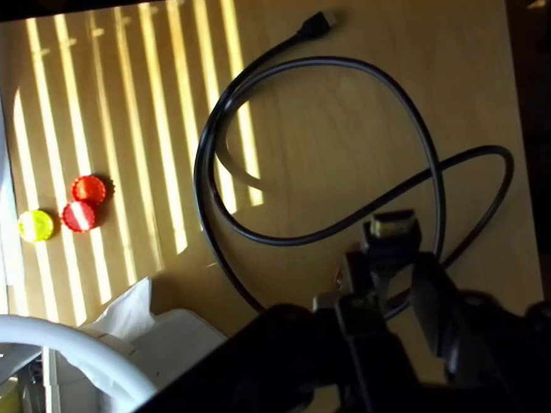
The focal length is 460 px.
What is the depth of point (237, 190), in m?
0.460
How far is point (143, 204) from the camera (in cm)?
45.5
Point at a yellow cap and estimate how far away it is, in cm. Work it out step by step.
Position in the image: (36, 226)
Edges: (18, 226), (53, 226)
Apparent size = 53 - 18 = 35 px
Real size: about 3.4 cm
Depth = focal length * real size / apparent size = 460 * 3.4 / 35 = 44.7 cm
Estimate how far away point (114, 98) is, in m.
0.448
